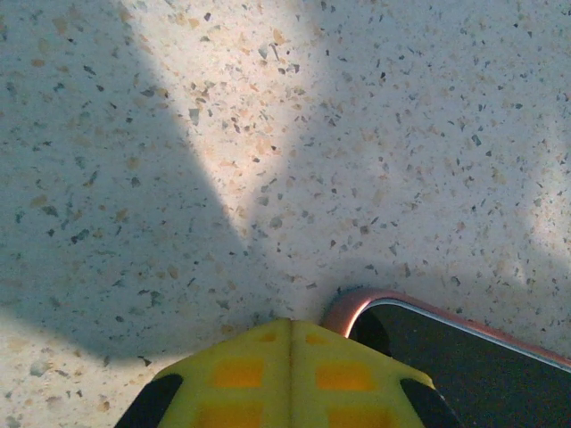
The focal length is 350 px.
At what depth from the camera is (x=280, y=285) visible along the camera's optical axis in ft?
0.320

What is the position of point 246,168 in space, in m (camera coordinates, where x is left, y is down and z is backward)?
(0.011, -0.012, -0.095)

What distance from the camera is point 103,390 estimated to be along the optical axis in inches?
3.17

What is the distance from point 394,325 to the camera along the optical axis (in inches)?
3.83

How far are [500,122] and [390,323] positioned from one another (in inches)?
3.59

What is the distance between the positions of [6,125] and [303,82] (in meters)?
0.074

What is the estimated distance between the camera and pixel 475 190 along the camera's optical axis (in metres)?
0.126

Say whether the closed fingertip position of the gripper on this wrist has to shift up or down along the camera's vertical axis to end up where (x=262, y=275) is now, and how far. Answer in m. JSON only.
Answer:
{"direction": "up", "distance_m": 0.017}

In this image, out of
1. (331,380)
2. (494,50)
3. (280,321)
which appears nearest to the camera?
(331,380)

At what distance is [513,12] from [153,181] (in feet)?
0.495

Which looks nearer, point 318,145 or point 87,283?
point 87,283

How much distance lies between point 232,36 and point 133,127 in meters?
0.037

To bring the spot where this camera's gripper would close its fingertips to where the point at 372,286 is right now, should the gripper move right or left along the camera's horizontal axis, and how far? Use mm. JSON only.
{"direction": "right", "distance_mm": 26}

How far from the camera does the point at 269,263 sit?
9.6cm

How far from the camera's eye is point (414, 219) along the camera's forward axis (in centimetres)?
11.5

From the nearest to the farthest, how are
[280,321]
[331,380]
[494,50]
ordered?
1. [331,380]
2. [280,321]
3. [494,50]

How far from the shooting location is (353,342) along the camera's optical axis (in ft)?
0.253

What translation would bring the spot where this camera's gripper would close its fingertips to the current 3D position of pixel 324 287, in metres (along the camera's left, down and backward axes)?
(-0.010, -0.012, -0.009)

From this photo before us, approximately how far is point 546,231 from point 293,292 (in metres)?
0.113

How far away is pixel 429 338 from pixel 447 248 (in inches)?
1.32

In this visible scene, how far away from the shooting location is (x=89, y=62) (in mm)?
81

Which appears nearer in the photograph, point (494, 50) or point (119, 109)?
point (119, 109)

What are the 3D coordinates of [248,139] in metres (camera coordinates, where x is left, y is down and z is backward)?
(0.010, -0.020, -0.095)

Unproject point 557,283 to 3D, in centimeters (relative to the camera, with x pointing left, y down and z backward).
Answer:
(-11.2, 2.9, -14.1)

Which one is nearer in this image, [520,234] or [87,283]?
[87,283]

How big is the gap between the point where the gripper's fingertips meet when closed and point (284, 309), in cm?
0.9

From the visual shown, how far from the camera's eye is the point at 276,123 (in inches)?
3.87
